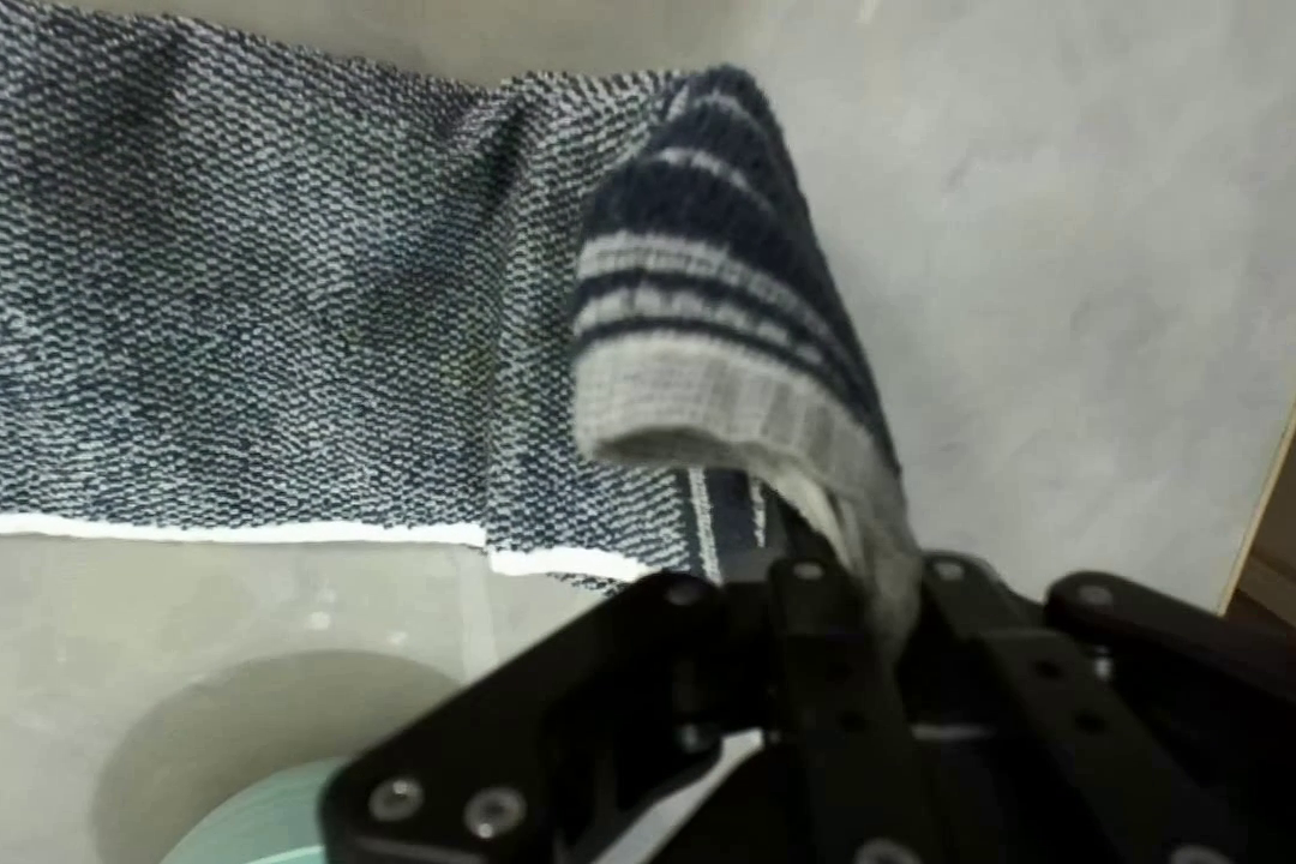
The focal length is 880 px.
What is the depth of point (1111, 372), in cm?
36.2
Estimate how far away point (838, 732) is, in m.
0.087
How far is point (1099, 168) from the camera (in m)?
0.319
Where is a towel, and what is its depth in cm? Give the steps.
Location: (333, 298)
Endpoints: (385, 539), (422, 76)
Span in the image = sqrt((422 - 385)^2 + (539 - 76)^2) = 464 px
Physical span: about 14.1 cm
Depth = focal length * physical span / span in the image = 880 * 14.1 / 464 = 26.7 cm
